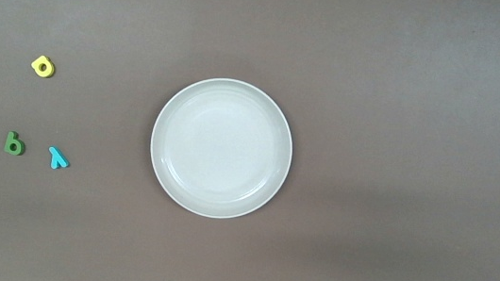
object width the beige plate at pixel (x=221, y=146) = 200 mm
